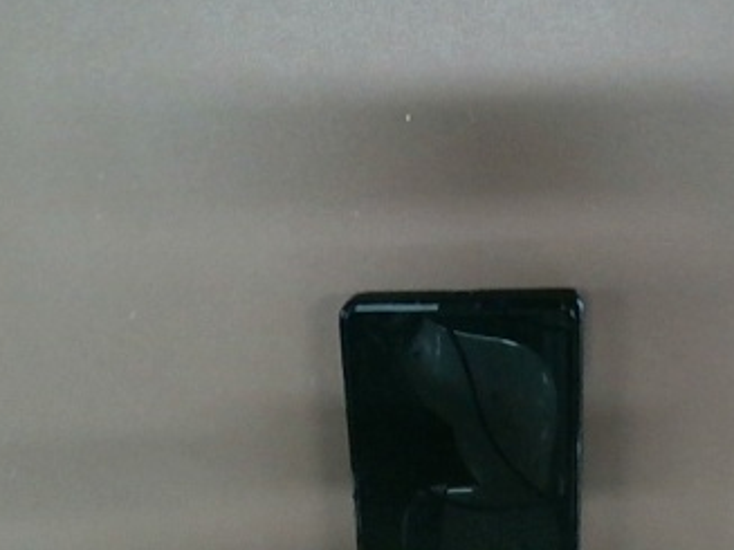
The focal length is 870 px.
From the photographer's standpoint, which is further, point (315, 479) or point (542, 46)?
point (315, 479)

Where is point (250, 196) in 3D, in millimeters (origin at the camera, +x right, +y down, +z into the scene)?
(-32, -22, 259)

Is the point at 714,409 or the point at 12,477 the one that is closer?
the point at 714,409

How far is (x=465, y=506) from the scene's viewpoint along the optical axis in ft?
0.864

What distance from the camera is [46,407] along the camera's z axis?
0.286 metres

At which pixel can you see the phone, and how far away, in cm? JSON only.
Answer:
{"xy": [465, 508], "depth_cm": 26.4}

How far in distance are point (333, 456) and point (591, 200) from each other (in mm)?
114

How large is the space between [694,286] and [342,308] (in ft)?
0.341

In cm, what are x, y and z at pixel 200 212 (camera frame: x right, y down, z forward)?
(-4.6, -1.8, 26.2)

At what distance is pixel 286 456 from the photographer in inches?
11.05

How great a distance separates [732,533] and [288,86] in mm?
196

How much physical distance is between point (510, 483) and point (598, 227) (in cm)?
8.2

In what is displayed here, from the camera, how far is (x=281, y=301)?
267mm

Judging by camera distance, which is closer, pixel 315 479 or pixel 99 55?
pixel 99 55

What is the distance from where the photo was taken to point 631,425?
262 millimetres

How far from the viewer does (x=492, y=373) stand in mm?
251

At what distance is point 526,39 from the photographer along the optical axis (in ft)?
0.774

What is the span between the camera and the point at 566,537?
26.2 cm
